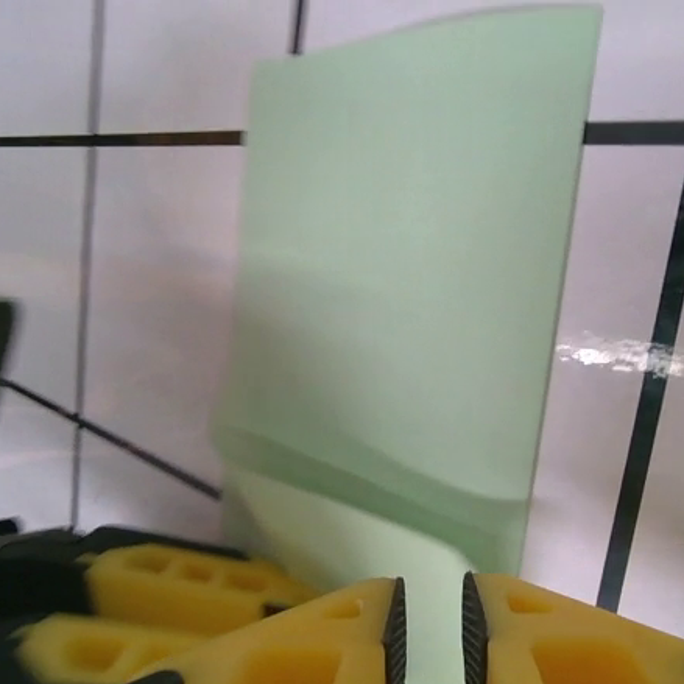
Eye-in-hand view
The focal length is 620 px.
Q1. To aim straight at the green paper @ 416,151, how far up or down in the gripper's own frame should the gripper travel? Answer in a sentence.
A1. The TCP, moving up or down in the tool frame to center on the green paper @ 416,151, needs to go 5.8 cm up.

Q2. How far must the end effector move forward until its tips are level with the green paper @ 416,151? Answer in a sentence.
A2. For the fingertips to be even with the green paper @ 416,151, the arm must advance 7.1 cm.

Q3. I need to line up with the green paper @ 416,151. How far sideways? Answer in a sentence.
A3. The left/right gap between the gripper fingers and the green paper @ 416,151 measures 0.3 cm to the left.

